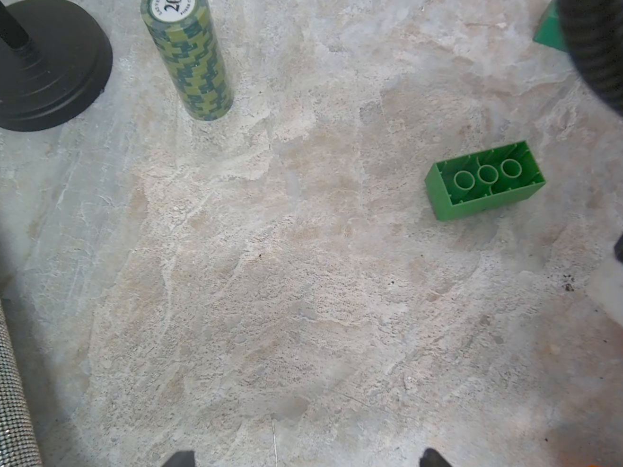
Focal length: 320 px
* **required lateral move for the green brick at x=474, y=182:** Right.
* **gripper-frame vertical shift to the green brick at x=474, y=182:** Up by 4.8 centimeters.
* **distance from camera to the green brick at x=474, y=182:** 20.3 centimeters.
